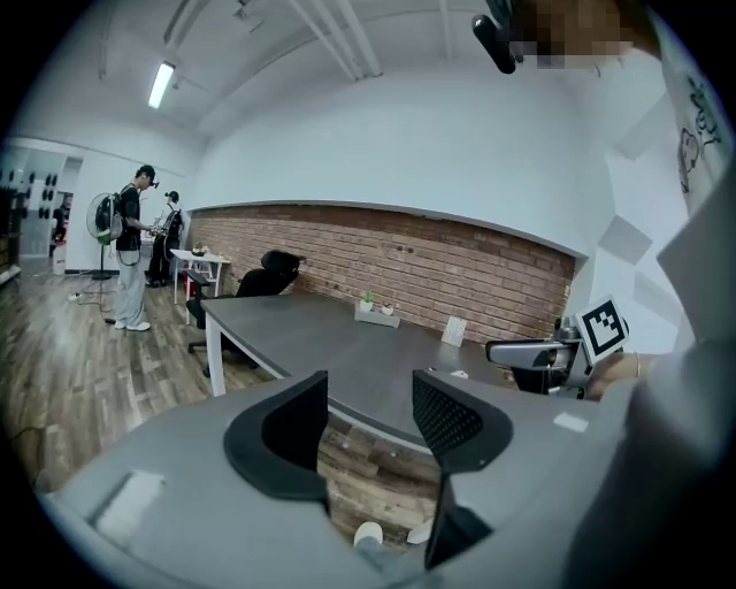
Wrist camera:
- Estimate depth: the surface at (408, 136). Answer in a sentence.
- The distance from the camera to the surface at (408, 136) comes out to 88.9 cm.
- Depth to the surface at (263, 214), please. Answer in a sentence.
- In this image, the depth of the surface at (263, 214) is roughly 151.7 cm.
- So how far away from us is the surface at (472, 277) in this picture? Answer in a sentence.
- The surface at (472, 277) lies at roughly 93.2 cm from the camera.
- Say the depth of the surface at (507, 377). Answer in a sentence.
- Relative to the camera, the surface at (507, 377) sits at a depth of 85.1 cm.
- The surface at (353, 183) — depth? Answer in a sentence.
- Measured from the camera, the surface at (353, 183) is 102.9 cm away.
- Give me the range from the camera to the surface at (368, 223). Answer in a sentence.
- Seen from the camera, the surface at (368, 223) lies at a depth of 114.2 cm.
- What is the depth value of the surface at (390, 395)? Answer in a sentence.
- The camera is separated from the surface at (390, 395) by 37.5 cm.
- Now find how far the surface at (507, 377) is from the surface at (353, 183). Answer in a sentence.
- Taking depth into account, the surface at (353, 183) and the surface at (507, 377) are 158.6 cm apart.
